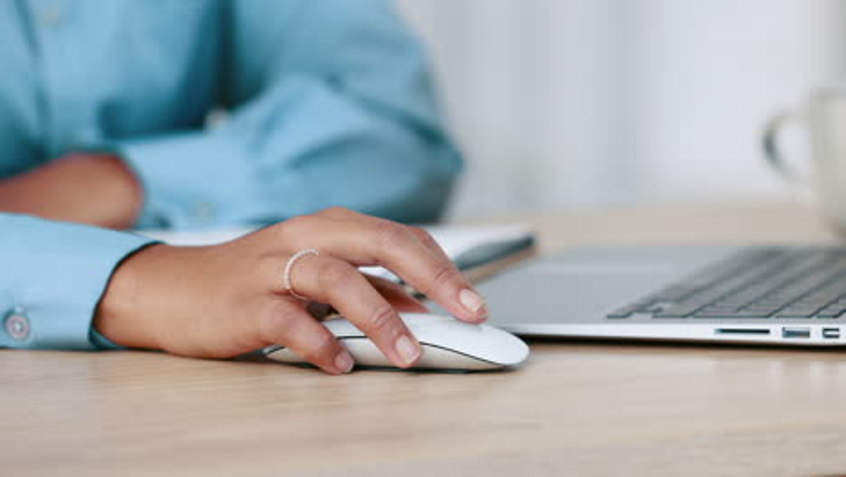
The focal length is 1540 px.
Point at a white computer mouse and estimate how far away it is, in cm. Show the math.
Position in the image: (432, 340)
Opposite edges: (266, 347), (526, 347)
Span in pixels = 526 - 266 = 260 px
Actual span ≈ 11.0 cm
Distance from the camera = focal length × actual span / span in pixels = 1540 × 11.0 / 260 = 65.2 cm
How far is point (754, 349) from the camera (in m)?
0.680
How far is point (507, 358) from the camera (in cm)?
64.7
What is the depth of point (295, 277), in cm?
66.7
